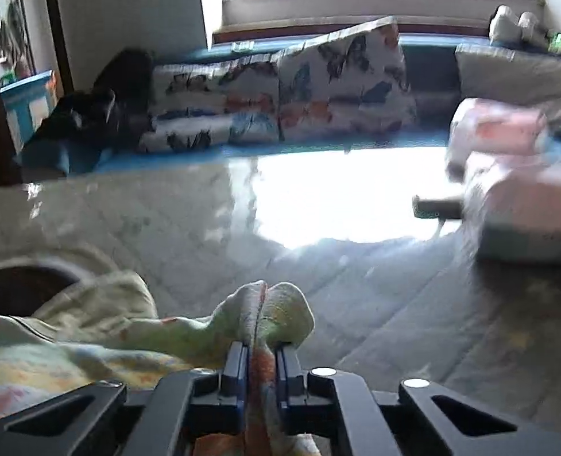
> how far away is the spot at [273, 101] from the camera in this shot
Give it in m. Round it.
I'd say 1.76m.
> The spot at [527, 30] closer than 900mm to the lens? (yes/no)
No
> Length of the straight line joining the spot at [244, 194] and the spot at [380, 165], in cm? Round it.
Looks like 16cm.
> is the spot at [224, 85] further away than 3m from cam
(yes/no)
No
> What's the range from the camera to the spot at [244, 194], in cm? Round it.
About 44cm.
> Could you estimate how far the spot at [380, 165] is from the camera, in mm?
It's roughly 481mm from the lens.
